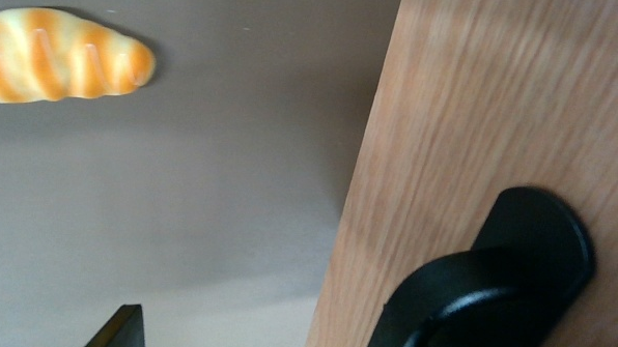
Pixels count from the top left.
Looking through the wrist camera, do I go up or down to face the striped orange bread roll head-on? -> up
How far forward, along the gripper's axis, is the striped orange bread roll from the tips of the jaws (cm)? Round it. Just the number. -> 11
Which way should the end effector shift to line up with the striped orange bread roll, left or right? -> left
